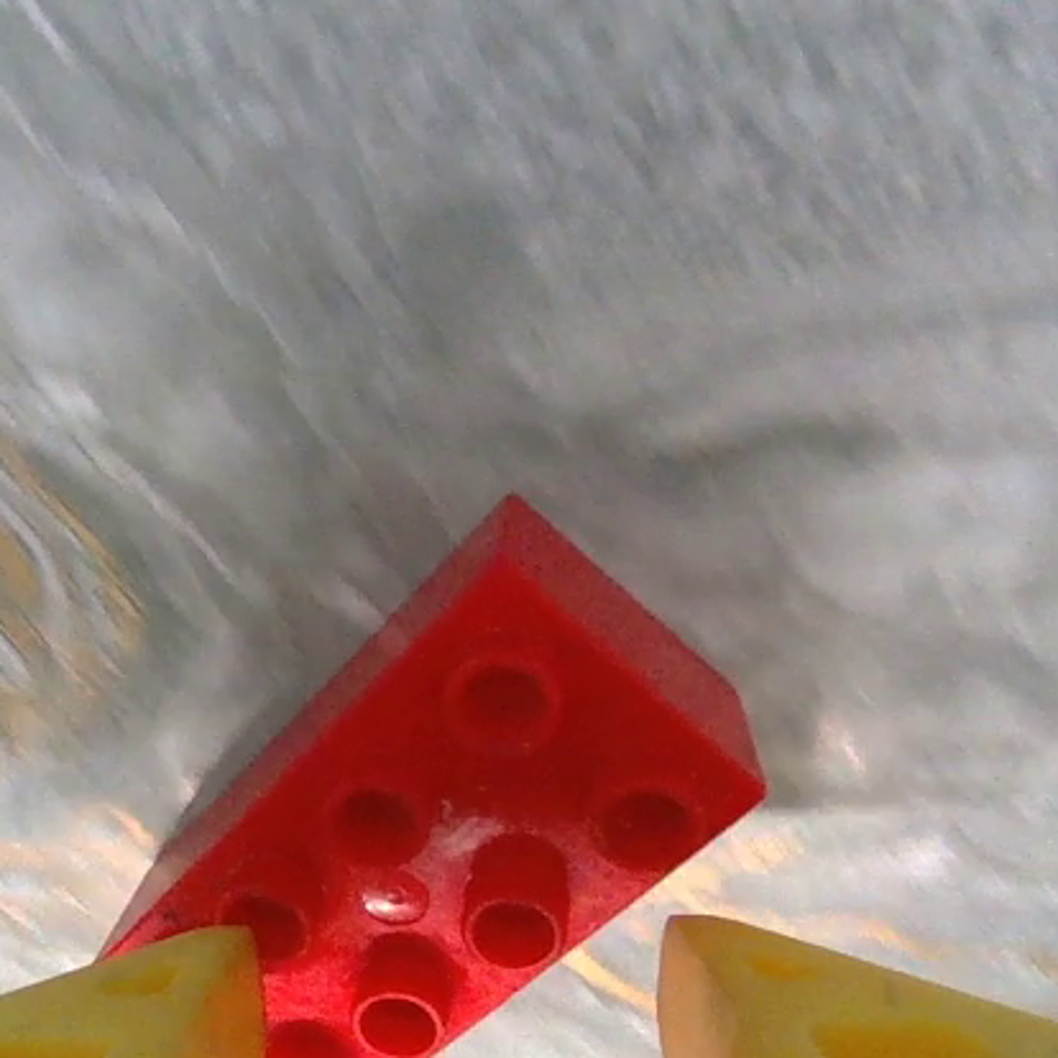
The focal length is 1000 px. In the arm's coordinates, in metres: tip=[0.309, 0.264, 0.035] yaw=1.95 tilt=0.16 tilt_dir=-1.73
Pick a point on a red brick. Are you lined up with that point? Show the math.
Red brick: at (451, 824)
Where the gripper would land: (464, 971)
Error right in the image ≈ 0.000 m
Error up in the image ≈ 0.015 m
Image right, in the arm's axes = (cos(yaw), sin(yaw)) = (cos(1.95), sin(1.95)) = (-0.370, 0.929)
Image up, in the arm's axes = (-sin(yaw), cos(yaw)) = (-0.929, -0.370)
Move = error right × image right + error up × image up = 0.000 × (-0.370, 0.929) + 0.015 × (-0.929, -0.370) = (-0.014, -0.006) m
Goal = tip + move = (0.309, 0.264) + (-0.014, -0.006) = (0.295, 0.258) m
Distance to move = √((-0.014)² + (-0.006)²) = 0.015 m
Lined up (within 0.02 m)? 0.015 < 0.02, so yes
